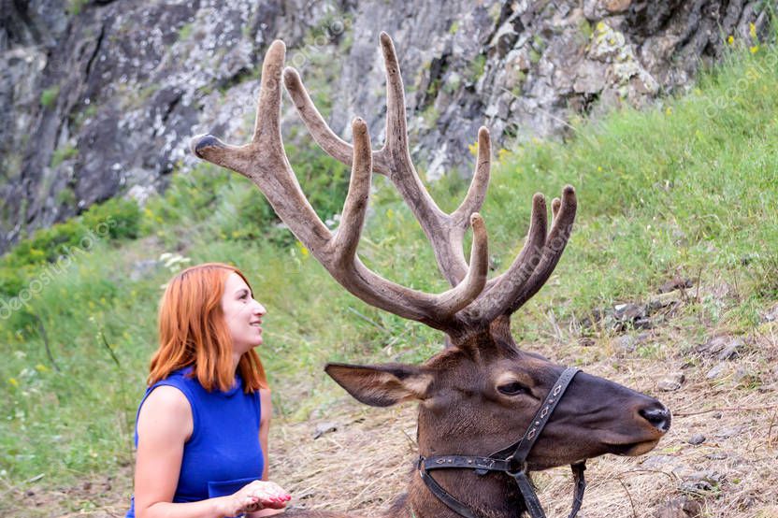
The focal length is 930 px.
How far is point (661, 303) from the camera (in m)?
6.707
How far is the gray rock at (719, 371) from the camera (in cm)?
573.4
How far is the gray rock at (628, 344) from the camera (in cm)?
640.6
